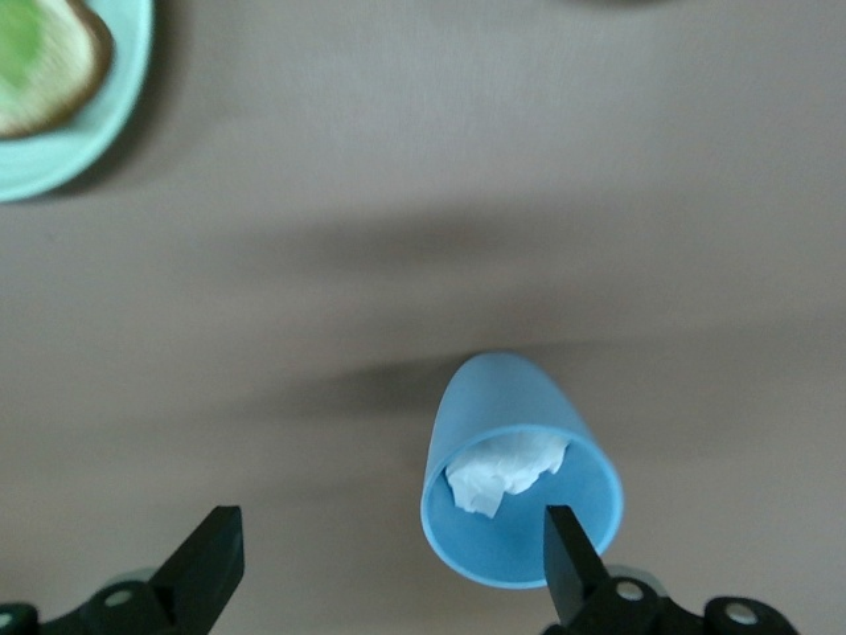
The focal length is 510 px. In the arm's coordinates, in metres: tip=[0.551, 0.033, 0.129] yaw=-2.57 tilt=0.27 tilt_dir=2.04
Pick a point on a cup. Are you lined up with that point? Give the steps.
Cup: at (497, 396)
Spot straight below the gripper: (415, 350)
Error right in the picture ≈ 0.040 m
Error up in the picture ≈ 0.004 m
Picture right, in the arm's axes = (cos(yaw), sin(yaw)) = (cos(-2.57), sin(-2.57)) = (-0.841, -0.541)
Picture up, in the arm's axes = (-sin(yaw), cos(yaw)) = (0.541, -0.841)
Move = error right × picture right + error up × picture up = 0.040 × (-0.841, -0.541) + 0.004 × (0.541, -0.841) = (-0.031, -0.025) m
Goal = tip + move = (0.551, 0.033) + (-0.031, -0.025) = (0.520, 0.008) m
Distance to move = √((-0.031)² + (-0.025)²) = 0.040 m
Lined up (within 0.02 m)? 0.040 ≥ 0.02, so no
